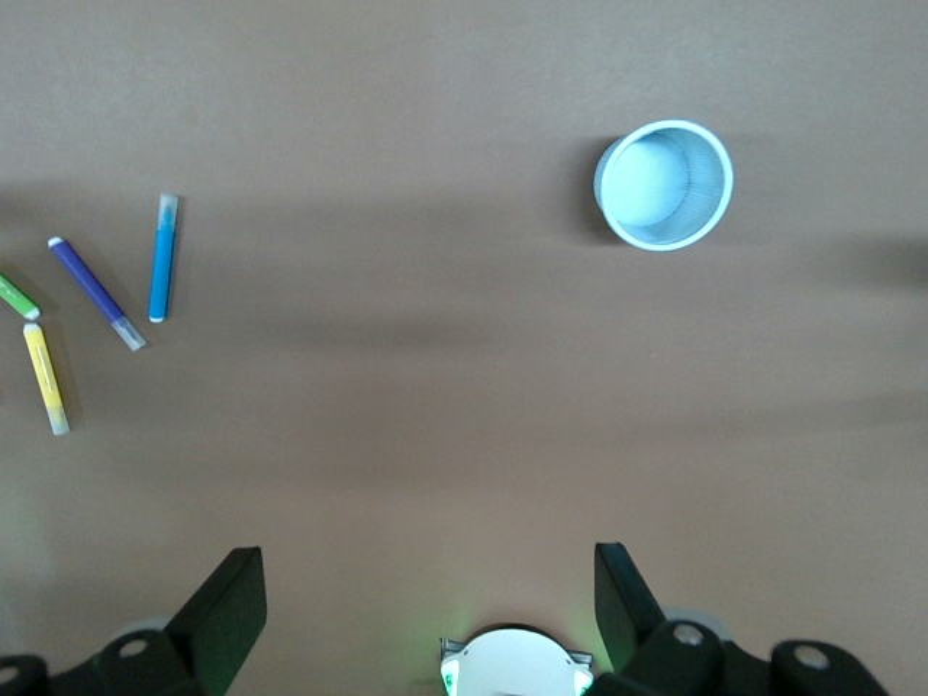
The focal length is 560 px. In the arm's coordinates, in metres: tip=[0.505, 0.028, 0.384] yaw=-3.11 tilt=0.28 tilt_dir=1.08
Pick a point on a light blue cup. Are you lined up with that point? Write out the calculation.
Light blue cup: at (664, 177)
Going straight down, the gripper lands at: (508, 270)
Offset right in the image ≈ 0.133 m
Offset up in the image ≈ 0.084 m
Image right, in the arm's axes = (cos(yaw), sin(yaw)) = (cos(-3.11), sin(-3.11)) = (-1.000, -0.032)
Image up, in the arm's axes = (-sin(yaw), cos(yaw)) = (0.032, -1.000)
Move = offset right × image right + offset up × image up = 0.133 × (-1.000, -0.032) + 0.084 × (0.032, -1.000) = (-0.130, -0.088) m
Target = tip + move = (0.505, 0.028) + (-0.130, -0.088) = (0.375, -0.060) m
Length of the move = √((-0.130)² + (-0.088)²) = 0.157 m
Lined up (within 0.02 m)? 0.157 ≥ 0.02, so no
